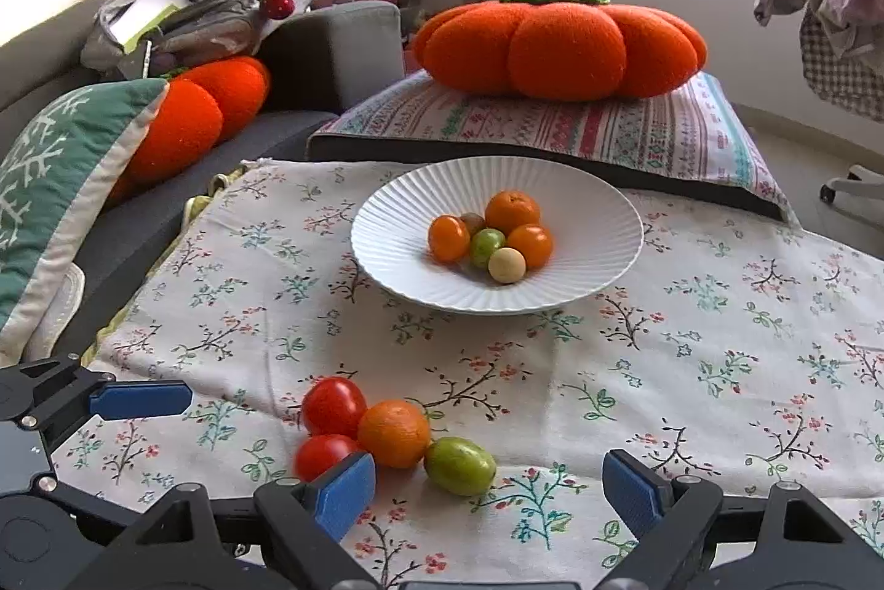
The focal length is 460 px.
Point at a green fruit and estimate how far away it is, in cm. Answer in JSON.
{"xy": [461, 465], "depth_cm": 20.9}
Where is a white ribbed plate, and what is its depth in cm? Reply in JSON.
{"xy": [578, 203], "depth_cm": 35.7}
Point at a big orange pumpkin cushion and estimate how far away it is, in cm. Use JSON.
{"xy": [560, 46], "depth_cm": 36.9}
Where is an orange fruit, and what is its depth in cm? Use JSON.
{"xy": [394, 432], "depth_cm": 21.7}
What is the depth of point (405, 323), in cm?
30.3
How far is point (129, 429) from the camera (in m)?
0.246
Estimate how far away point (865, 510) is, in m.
0.187
